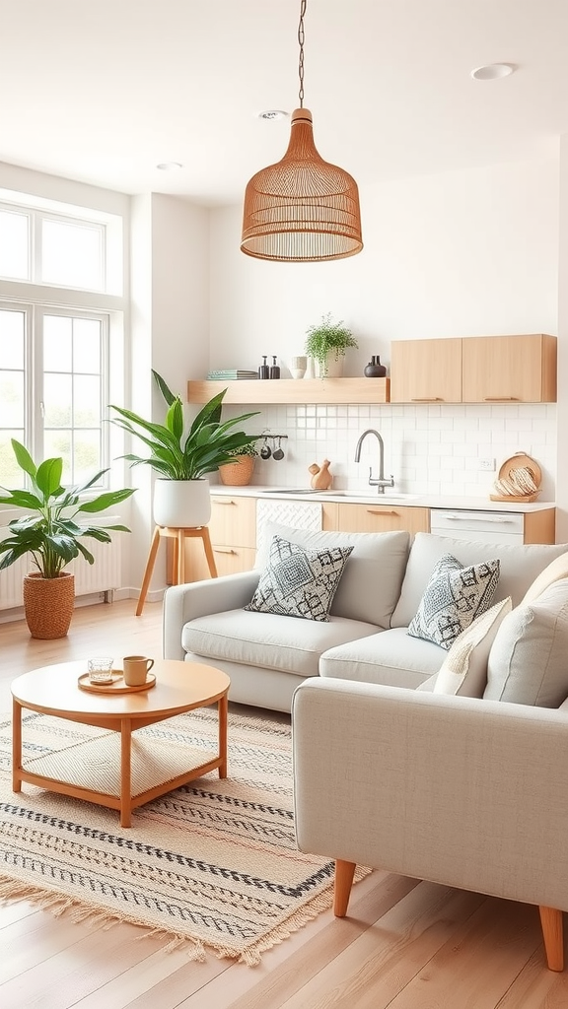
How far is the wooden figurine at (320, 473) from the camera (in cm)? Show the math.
Edges: (325, 459), (325, 490)
Real size ≈ 22.8 cm
Size in pixels = 490 − 459 = 31 px
Focal length ≈ 960 px
Distance from the camera = focal length × real size / size in pixels = 960 × 22.8 / 31 = 706.1 cm
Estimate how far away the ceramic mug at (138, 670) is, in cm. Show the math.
Edges: (138, 656), (138, 688)
Real size ≈ 11.5 cm
Size in pixels = 688 − 656 = 32 px
Distance from the camera = focal length × real size / size in pixels = 960 × 11.5 / 32 = 345.0 cm
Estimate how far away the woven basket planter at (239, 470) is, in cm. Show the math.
Edges: (219, 470), (253, 470)
Real size ≈ 26.9 cm
Size in pixels = 253 − 219 = 34 px
Distance from the camera = focal length × real size / size in pixels = 960 × 26.9 / 34 = 759.5 cm
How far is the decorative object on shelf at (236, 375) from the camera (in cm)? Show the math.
Edges: (207, 375), (258, 374)
Real size ≈ 38.4 cm
Size in pixels = √((258 − 207)² + (375 − 374)²) = 51 px
Distance from the camera = focal length × real size / size in pixels = 960 × 38.4 / 51 = 722.8 cm
